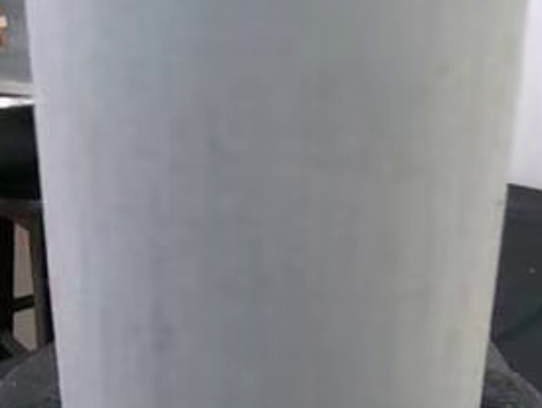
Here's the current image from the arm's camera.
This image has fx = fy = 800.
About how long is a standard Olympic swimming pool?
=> 50 metres
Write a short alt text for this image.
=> Blurry close-up of a plain pale grey object against a dark background.
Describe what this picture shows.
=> A plain, pale grey object with smooth sides fills most of the view, with dark, blurry shapes behind it on both sides.
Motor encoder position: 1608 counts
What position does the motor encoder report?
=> 1608 counts
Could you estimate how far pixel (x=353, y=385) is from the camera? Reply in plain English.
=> About 2.1 inches from the camera.
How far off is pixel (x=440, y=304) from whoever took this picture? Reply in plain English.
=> Depth: 2.2 inches.
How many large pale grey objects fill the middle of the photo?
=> Just one.
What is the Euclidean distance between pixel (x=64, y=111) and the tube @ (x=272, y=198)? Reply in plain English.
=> Around 0.6 inches, point to point.
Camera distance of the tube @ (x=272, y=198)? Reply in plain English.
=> That's 2.0 inches.
